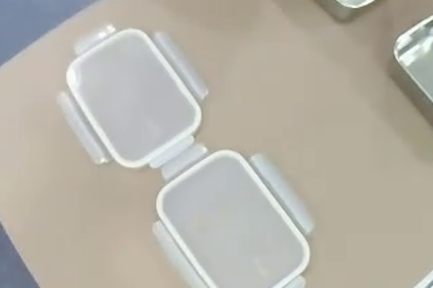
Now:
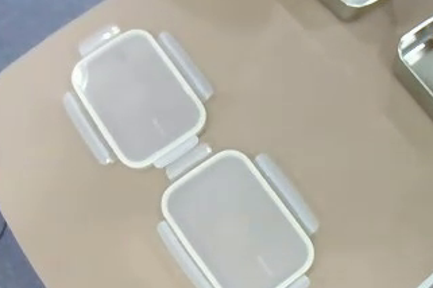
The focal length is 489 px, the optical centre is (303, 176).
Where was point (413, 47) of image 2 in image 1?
[409, 48]
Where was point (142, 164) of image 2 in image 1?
[137, 164]
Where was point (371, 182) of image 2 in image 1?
[367, 182]
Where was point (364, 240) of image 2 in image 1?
[360, 240]
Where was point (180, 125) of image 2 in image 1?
[175, 125]
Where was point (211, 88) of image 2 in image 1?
[206, 88]
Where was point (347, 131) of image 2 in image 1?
[343, 131]
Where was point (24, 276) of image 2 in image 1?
[17, 278]
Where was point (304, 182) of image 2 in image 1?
[299, 182]
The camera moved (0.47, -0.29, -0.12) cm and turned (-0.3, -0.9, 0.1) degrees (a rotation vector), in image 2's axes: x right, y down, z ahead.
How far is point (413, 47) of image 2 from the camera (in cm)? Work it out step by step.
Match in image 1: (409, 48)
Lens distortion: too large to triangulate
Depth by eye ≈ 69.0 cm
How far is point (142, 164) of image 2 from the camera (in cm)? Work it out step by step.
Match in image 1: (137, 164)
Lens distortion: too large to triangulate
Depth by eye ≈ 60.0 cm
